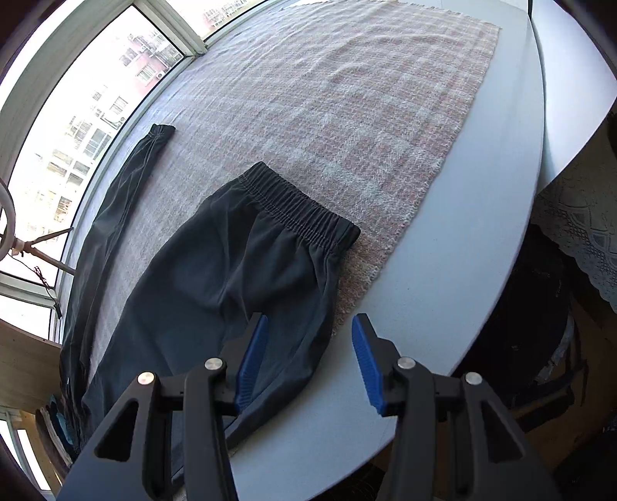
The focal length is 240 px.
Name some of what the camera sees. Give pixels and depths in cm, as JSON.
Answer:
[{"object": "trouser leg", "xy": [216, 278], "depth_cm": 17.0}, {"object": "elastic cuff", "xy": [304, 212], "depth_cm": 15.2}, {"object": "cloth", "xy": [347, 96], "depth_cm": 19.3}]

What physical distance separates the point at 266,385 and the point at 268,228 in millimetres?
105

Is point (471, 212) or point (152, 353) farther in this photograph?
point (152, 353)

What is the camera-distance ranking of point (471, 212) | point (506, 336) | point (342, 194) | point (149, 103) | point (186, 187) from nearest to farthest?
point (506, 336), point (471, 212), point (342, 194), point (186, 187), point (149, 103)

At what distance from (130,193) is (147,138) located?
0.125 meters

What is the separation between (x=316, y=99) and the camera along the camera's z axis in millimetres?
205

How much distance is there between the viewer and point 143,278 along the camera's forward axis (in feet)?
0.625

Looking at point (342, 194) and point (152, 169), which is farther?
point (152, 169)

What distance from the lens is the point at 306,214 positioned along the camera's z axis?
0.150 meters

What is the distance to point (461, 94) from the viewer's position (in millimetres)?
151

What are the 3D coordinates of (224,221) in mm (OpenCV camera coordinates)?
(-62, -26, 166)

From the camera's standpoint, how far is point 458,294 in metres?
0.124

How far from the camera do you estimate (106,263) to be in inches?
10.90

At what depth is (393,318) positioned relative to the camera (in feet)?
0.444

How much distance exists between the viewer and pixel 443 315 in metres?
0.124

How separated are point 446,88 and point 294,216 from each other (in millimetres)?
198

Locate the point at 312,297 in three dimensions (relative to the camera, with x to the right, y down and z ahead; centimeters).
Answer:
(0.2, 2.5, 14.5)

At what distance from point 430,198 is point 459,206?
0.021m
